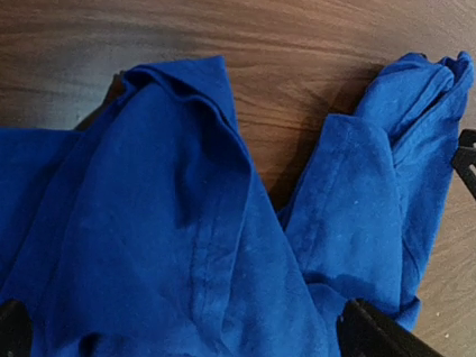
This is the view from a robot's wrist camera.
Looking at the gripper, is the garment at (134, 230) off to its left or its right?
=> left
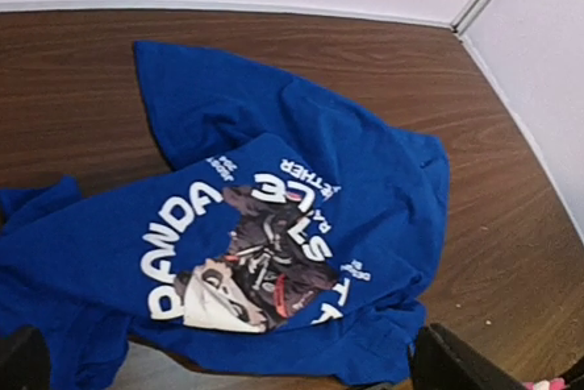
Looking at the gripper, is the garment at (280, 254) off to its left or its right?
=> right
